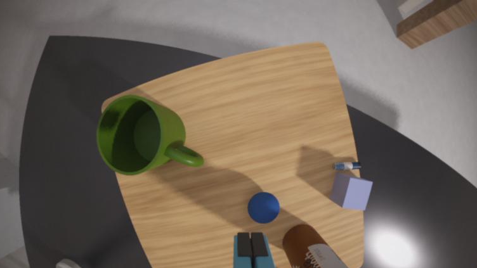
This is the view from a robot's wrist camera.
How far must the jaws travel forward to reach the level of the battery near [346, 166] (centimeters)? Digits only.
13.1

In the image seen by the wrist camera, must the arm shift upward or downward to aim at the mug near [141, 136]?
up

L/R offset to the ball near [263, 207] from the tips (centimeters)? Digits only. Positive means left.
-2.3

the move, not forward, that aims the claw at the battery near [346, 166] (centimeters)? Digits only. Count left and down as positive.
-14.3, -2.9

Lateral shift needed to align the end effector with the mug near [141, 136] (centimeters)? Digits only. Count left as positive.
13.6

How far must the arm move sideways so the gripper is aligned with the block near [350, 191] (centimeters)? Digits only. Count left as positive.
-13.5

